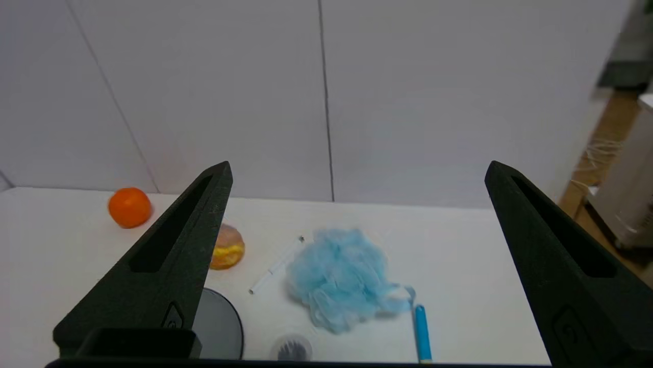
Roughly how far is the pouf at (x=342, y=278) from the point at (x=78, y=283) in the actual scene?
That's roughly 464 mm.

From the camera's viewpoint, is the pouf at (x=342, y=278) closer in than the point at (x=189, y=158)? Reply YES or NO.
YES

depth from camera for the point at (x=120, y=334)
Close to 60 mm.

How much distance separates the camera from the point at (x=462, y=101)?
It's about 537 mm away.

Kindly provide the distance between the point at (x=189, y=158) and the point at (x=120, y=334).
That's roughly 689 mm.

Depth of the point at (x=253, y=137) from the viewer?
638 mm, roughly.

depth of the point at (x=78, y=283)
Maybe 573 mm.

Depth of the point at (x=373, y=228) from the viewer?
Its depth is about 661 mm.

